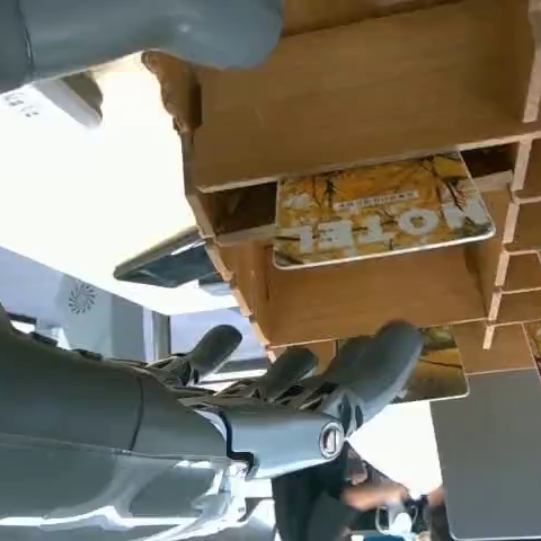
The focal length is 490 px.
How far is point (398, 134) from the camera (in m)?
0.144
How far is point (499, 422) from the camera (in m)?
0.377
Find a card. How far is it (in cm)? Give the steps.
Pixel: (398, 207)
Opposite edges: (277, 226), (479, 194)
Size in the image = sqrt((479 - 277)^2 + (226 - 194)^2) = 205 px
True size ≈ 5.4 cm
Distance = focal length * true size / size in the image = 490 * 5.4 / 205 = 12.9 cm
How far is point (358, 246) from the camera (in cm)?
12.2
